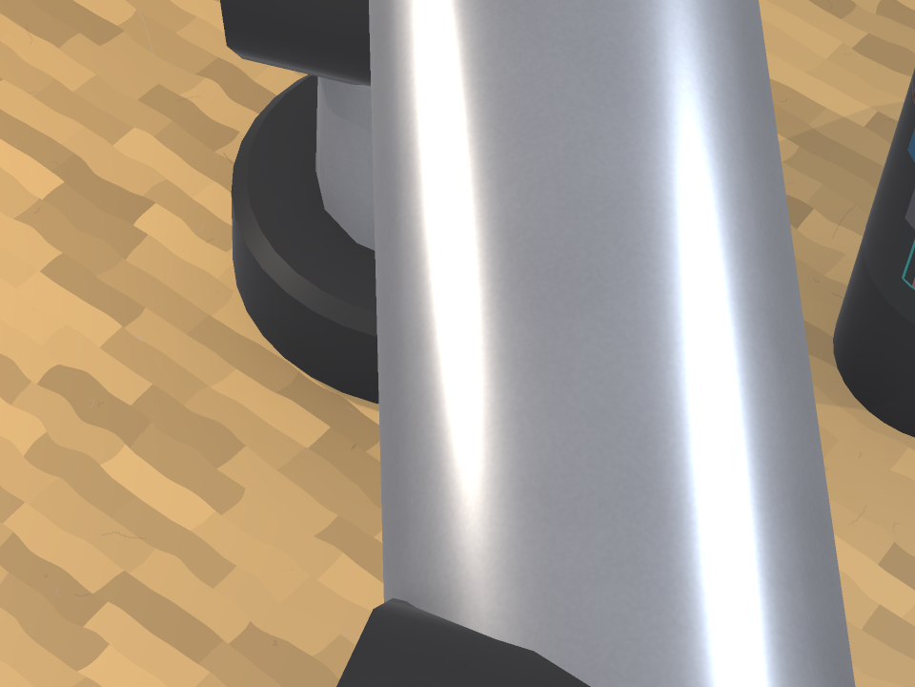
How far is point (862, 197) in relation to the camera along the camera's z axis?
0.637 meters

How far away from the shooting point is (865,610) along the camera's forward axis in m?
0.548

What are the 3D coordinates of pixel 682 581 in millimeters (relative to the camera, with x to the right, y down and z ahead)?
(28, 29, 274)

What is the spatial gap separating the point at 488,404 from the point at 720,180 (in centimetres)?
4.9

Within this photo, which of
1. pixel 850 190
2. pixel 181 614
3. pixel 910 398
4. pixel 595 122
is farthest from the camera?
pixel 850 190

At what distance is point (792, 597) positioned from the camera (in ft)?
0.919

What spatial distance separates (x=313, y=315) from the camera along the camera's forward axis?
558 millimetres

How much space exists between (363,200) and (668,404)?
27.5cm

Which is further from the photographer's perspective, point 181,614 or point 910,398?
point 910,398

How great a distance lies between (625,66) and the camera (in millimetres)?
315

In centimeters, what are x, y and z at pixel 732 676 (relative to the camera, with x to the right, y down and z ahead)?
(3.3, 4.0, 26.8)

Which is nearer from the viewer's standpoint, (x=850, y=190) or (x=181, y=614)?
(x=181, y=614)

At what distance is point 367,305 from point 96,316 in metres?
0.083

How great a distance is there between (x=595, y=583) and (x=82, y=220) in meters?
0.365

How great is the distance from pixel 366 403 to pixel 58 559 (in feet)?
0.296

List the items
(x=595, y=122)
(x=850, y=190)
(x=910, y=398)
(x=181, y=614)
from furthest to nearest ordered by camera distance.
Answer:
(x=850, y=190), (x=910, y=398), (x=181, y=614), (x=595, y=122)

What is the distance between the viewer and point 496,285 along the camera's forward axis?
299 millimetres

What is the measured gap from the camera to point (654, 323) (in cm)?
29.3

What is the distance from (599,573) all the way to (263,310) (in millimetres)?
313

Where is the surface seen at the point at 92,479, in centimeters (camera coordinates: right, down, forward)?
(-9.2, 3.4, 55.8)

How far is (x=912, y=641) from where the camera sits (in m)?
0.544

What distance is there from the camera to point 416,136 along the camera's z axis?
0.323 meters

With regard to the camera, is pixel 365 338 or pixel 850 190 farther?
pixel 850 190
